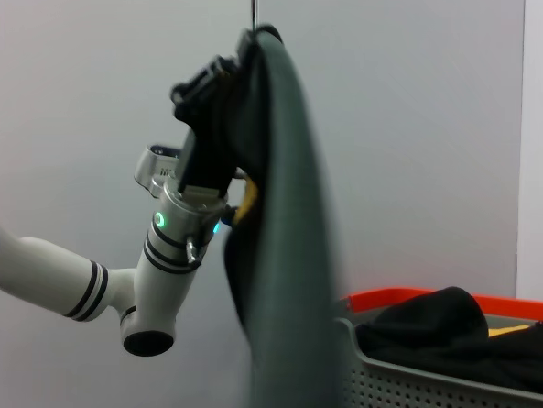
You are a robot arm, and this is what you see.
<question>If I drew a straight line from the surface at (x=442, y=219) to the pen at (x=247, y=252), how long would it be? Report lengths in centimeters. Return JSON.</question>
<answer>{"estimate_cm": null}</answer>
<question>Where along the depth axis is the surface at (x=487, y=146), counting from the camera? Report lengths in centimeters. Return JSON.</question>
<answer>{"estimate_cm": 82}</answer>
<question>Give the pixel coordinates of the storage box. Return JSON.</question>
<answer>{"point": [431, 385]}</answer>
